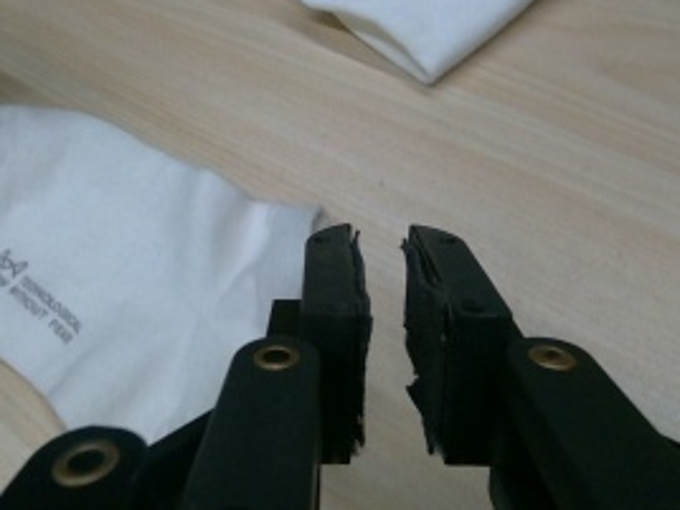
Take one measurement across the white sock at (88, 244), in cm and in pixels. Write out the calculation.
Actual size ≈ 8.6 cm
Endpoints: (32, 382), (132, 137)
Apparent size = √((132 - 32)² + (382 - 137)²) = 265 px
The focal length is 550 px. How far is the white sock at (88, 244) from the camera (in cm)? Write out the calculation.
Distance from the camera = focal length × actual size / apparent size = 550 × 8.6 / 265 = 17.8 cm
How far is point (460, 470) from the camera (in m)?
0.131
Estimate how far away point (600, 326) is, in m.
0.145
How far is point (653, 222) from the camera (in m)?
0.157
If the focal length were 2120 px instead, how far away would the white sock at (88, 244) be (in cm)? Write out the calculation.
Distance from the camera = focal length × actual size / apparent size = 2120 × 8.6 / 265 = 68.8 cm
